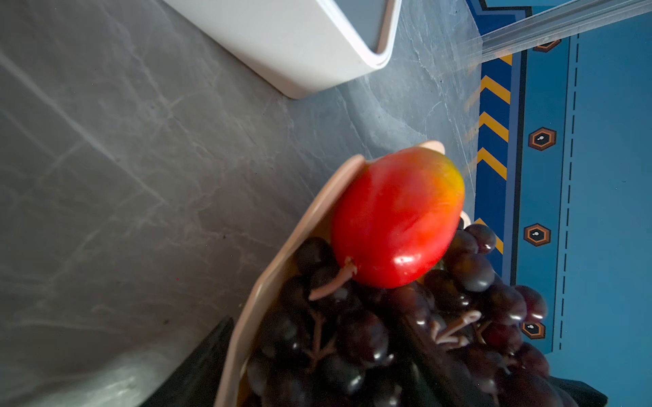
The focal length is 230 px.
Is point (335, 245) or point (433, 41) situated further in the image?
point (433, 41)

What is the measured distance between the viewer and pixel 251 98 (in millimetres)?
124

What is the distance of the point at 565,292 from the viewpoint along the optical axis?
475mm

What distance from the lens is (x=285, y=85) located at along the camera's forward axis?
0.125 meters

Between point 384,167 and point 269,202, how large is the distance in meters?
0.070

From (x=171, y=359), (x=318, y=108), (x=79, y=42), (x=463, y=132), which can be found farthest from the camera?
(x=463, y=132)

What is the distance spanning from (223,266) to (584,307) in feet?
2.272

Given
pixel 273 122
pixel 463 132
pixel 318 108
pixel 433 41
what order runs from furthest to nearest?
pixel 463 132 → pixel 433 41 → pixel 318 108 → pixel 273 122

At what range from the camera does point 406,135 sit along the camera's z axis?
0.262 metres

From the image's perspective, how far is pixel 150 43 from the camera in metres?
0.092

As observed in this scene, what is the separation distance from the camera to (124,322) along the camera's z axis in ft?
0.299

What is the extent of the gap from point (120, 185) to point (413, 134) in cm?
27.5

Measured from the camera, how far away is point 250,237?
0.127 meters

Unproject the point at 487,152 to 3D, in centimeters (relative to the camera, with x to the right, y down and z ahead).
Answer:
(41.5, -11.1, 56.4)

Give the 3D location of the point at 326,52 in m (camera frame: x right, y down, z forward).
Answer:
(0.003, -0.057, 0.094)

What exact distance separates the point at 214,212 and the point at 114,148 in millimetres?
44

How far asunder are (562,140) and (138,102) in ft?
2.313

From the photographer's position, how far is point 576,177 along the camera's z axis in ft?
1.526

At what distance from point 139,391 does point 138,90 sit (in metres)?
0.117

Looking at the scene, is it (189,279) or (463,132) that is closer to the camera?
(189,279)

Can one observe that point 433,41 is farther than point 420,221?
Yes

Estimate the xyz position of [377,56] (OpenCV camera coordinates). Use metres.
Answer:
(0.026, -0.060, 0.102)

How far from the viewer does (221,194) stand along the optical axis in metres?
0.115
